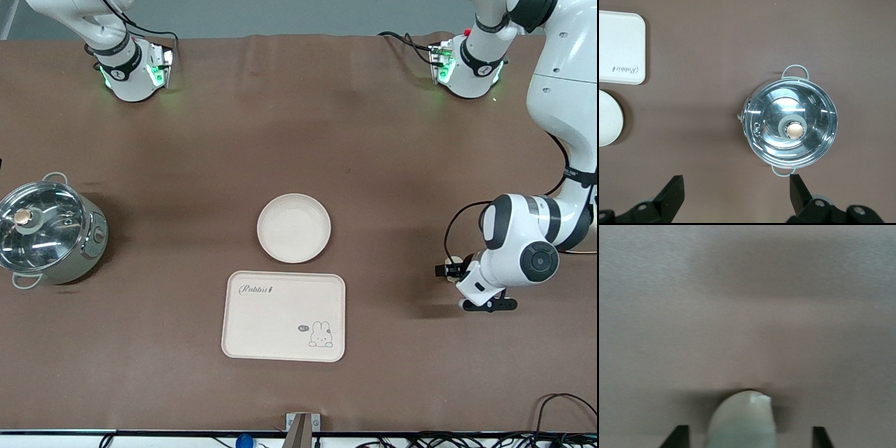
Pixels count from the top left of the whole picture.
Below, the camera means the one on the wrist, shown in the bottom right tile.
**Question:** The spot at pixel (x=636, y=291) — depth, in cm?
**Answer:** Approximately 14.7 centimetres.

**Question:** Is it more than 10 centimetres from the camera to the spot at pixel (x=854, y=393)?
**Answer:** Yes.

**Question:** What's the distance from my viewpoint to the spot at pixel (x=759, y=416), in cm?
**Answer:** Approximately 13.9 centimetres.

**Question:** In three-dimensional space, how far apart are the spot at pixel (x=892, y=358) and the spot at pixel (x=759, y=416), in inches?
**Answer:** Approximately 3.7 inches.

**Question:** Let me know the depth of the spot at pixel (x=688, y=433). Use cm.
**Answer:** Approximately 15.5 centimetres.

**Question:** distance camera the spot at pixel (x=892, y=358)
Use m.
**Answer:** Approximately 0.155 metres.

